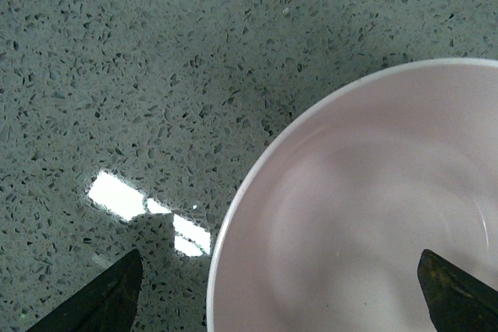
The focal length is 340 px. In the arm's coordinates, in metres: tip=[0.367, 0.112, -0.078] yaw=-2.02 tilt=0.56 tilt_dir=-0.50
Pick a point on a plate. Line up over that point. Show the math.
Plate: pixel (396, 168)
Spot straight below the gripper: (265, 247)
Offset right in the image ≈ 0.050 m
Offset up in the image ≈ 0.030 m
Image right, in the arm's axes = (cos(yaw), sin(yaw)) = (cos(-2.02), sin(-2.02)) = (-0.434, -0.901)
Image up, in the arm's axes = (-sin(yaw), cos(yaw)) = (0.901, -0.434)
Move = offset right × image right + offset up × image up = 0.050 × (-0.434, -0.901) + 0.030 × (0.901, -0.434) = (0.005, -0.058) m
Goal = tip + move = (0.367, 0.112) + (0.005, -0.058) = (0.372, 0.054) m
Distance to move = √(0.005² + (-0.058)²) = 0.058 m
Already lined up (within 0.02 m)? 0.058 ≥ 0.02, so no
